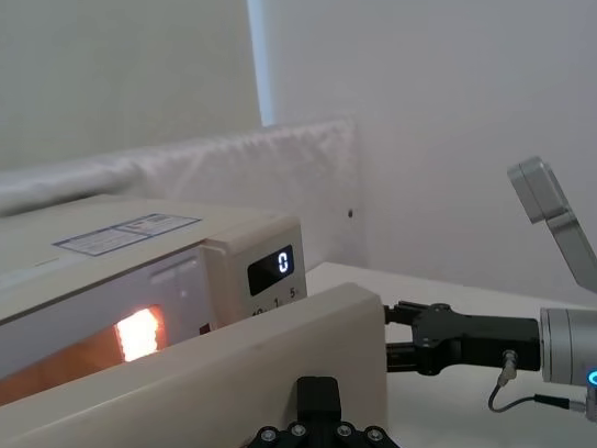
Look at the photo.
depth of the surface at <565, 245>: 306 mm
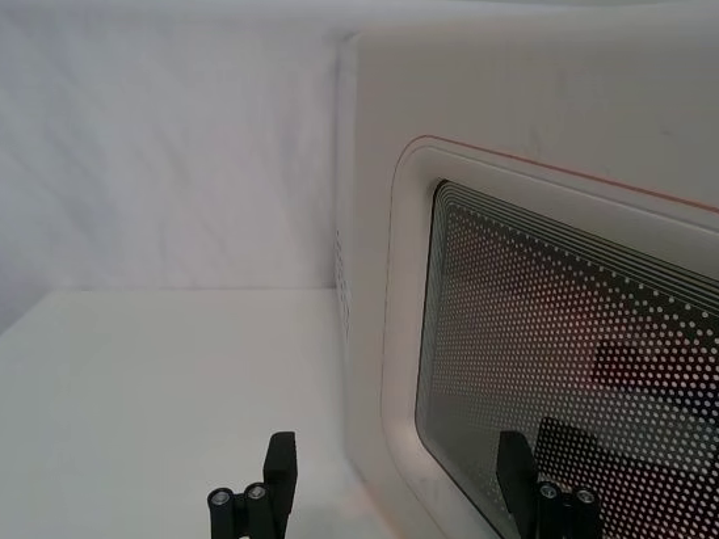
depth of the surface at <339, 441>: 341 mm
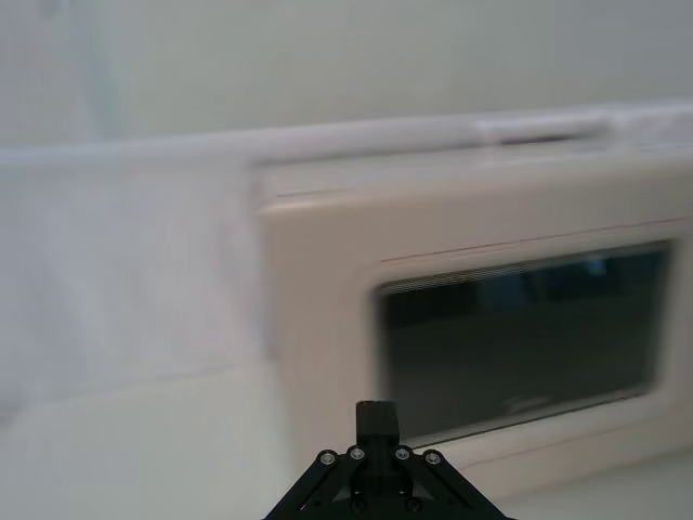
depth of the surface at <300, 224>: 221 mm
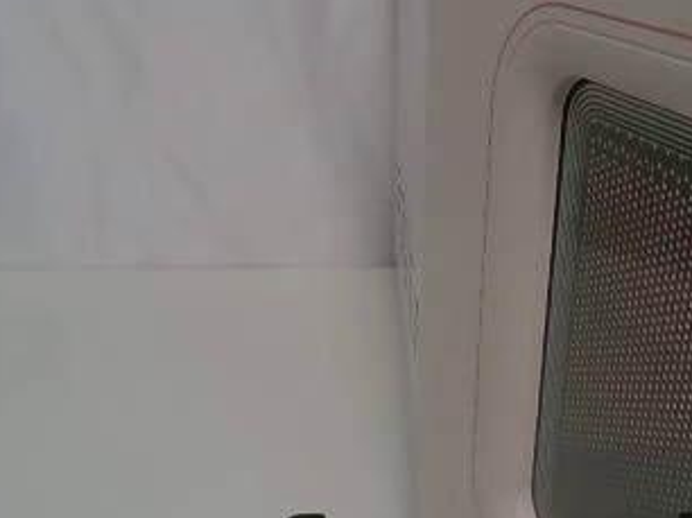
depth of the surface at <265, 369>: 464 mm
